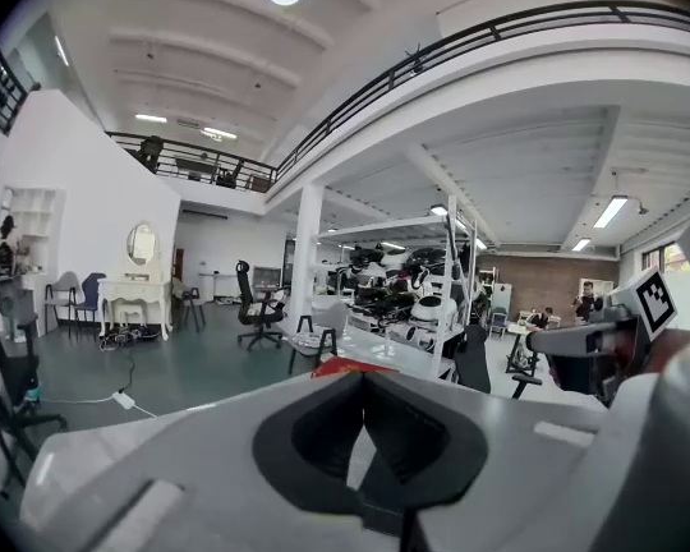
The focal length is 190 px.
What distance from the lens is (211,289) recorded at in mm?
4534

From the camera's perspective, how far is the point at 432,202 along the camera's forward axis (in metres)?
3.264

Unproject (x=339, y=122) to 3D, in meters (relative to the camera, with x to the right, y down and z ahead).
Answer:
(-0.134, -2.501, 2.664)

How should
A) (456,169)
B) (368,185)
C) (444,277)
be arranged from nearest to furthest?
(444,277), (456,169), (368,185)

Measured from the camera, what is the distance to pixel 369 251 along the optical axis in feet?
6.544

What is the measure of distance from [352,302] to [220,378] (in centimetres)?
156.8

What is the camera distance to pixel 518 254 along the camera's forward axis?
406.0 centimetres

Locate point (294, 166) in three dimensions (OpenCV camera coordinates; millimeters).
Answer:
(-869, -1834, 2981)

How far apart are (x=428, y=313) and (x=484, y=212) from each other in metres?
3.224

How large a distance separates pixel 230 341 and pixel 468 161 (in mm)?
3994

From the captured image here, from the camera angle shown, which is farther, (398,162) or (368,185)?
(368,185)

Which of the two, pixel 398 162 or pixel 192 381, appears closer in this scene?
pixel 192 381

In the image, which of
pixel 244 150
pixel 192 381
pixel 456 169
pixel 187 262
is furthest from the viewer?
pixel 244 150

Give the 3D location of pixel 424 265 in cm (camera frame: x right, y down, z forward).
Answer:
(59.7, -8.3, 137.1)

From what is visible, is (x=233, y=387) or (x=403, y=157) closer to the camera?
(x=233, y=387)

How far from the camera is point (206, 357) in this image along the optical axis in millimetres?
1977

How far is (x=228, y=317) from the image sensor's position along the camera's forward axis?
11.893ft

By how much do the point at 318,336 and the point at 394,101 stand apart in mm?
2316

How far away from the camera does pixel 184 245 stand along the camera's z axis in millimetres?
3973

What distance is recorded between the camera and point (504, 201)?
253.6 cm

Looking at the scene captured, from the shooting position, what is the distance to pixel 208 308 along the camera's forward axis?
4027 mm

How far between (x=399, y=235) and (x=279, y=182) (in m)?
2.885

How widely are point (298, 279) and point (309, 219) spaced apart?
88.1 centimetres
